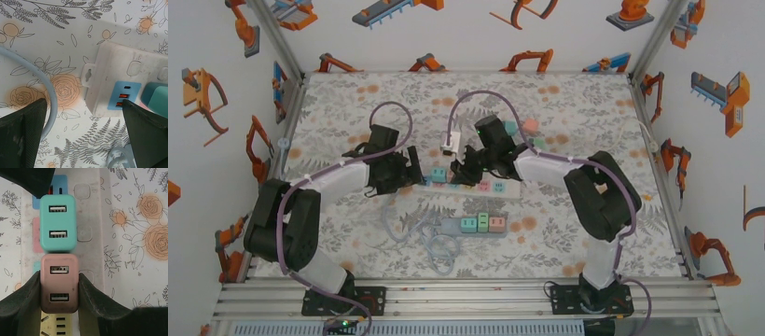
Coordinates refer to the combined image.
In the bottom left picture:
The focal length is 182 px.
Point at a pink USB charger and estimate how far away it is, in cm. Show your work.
Pixel: (58, 302)
Edge pixels: (59, 253), (59, 313)
Size in the image = 313 - 253 = 60 px
True size ≈ 3.8 cm
Depth = focal length * true size / size in the image = 182 * 3.8 / 60 = 11.5 cm
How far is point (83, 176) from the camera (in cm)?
17.7
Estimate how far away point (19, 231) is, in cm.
20.1
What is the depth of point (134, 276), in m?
0.197
